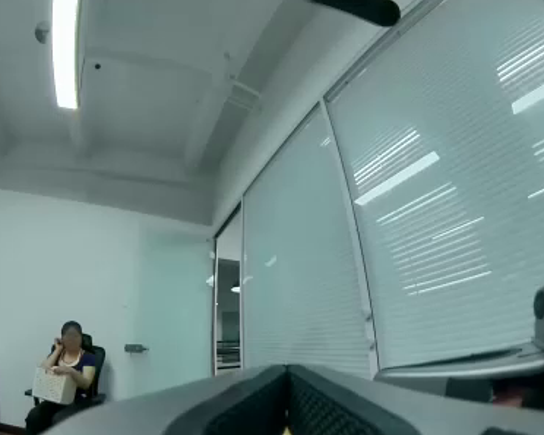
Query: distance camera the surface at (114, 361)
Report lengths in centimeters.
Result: 147.3 centimeters
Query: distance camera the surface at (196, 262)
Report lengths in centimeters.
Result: 231.2 centimeters
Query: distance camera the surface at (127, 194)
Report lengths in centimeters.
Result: 227.6 centimeters
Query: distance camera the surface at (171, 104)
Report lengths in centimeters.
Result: 221.4 centimeters
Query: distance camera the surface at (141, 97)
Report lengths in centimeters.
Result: 205.5 centimeters
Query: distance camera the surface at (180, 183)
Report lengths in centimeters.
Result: 268.3 centimeters
